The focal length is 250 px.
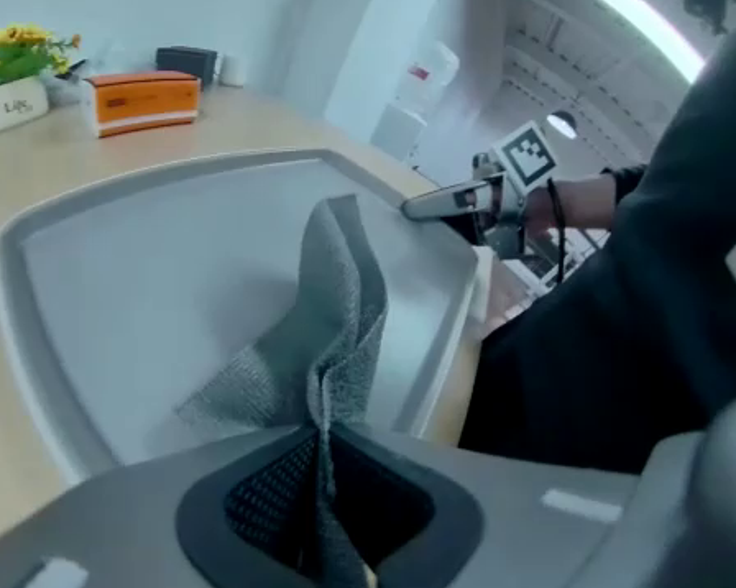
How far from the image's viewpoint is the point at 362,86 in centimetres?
100.5

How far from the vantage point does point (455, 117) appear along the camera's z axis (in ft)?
12.711

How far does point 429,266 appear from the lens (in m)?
0.266

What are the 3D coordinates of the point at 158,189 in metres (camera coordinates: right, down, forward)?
(-0.166, -0.090, 0.151)

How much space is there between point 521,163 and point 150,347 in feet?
1.193

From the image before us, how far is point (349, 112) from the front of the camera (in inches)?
42.71

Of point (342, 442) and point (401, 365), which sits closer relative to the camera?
point (342, 442)

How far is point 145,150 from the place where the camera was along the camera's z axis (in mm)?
198

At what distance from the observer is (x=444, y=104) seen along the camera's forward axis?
375.3 centimetres

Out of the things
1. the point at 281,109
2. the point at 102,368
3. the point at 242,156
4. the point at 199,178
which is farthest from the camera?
the point at 281,109

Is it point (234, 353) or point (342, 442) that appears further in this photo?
point (234, 353)

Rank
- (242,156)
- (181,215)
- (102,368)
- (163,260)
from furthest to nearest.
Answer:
(242,156) → (181,215) → (163,260) → (102,368)

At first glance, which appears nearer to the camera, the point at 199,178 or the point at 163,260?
the point at 163,260

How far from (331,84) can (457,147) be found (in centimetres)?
410.2

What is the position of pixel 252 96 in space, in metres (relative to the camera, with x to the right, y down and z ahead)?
(-0.299, -0.566, 0.544)

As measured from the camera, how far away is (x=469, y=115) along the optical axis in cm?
386.5

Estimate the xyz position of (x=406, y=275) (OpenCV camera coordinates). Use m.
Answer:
(0.036, -0.018, 0.235)

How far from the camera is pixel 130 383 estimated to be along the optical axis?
76 millimetres

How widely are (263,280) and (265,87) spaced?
114.8cm

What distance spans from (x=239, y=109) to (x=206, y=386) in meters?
0.576

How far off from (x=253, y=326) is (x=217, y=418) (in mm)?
53

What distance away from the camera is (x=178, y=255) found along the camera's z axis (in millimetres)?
128

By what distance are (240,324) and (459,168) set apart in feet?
16.466
